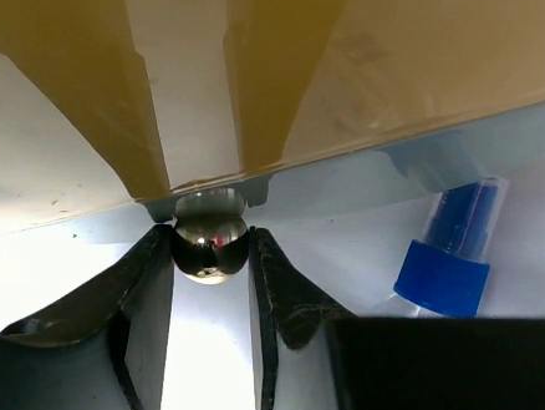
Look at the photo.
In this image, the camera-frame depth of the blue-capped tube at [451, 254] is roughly 14 cm.
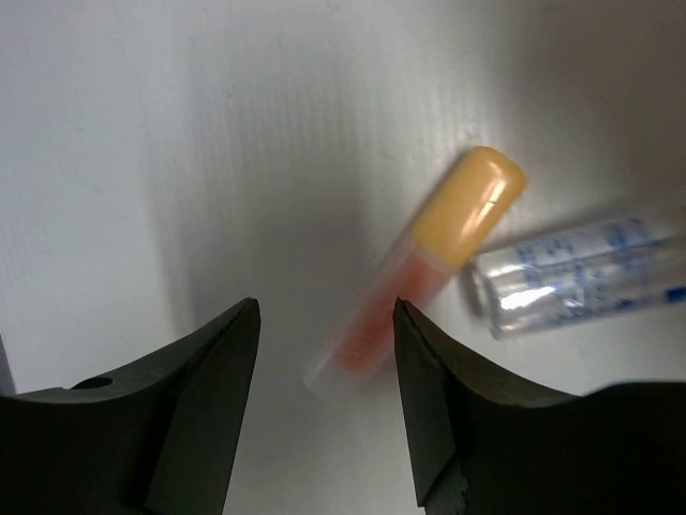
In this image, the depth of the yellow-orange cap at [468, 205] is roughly 15 cm.
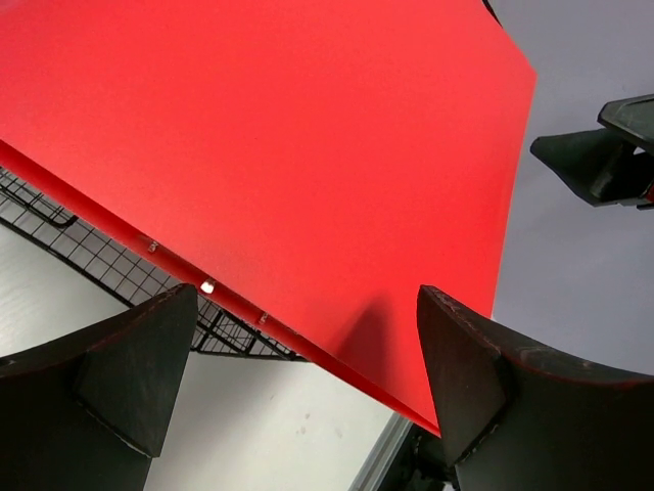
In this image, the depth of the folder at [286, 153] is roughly 16 cm.
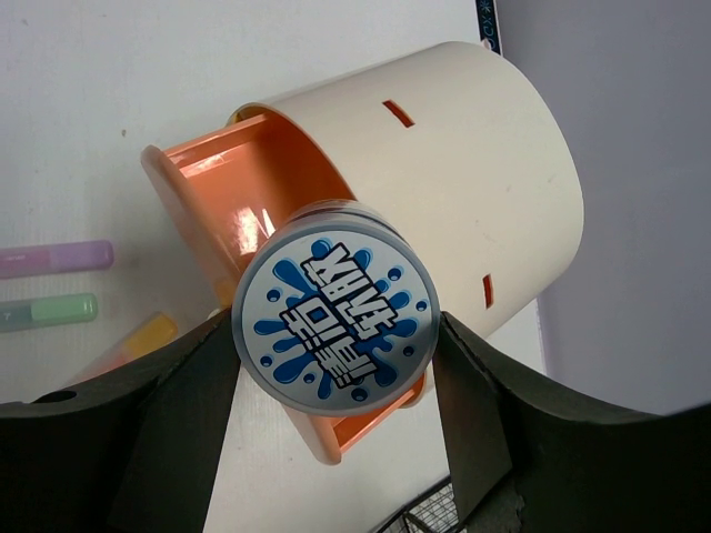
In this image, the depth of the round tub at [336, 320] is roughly 13 cm.
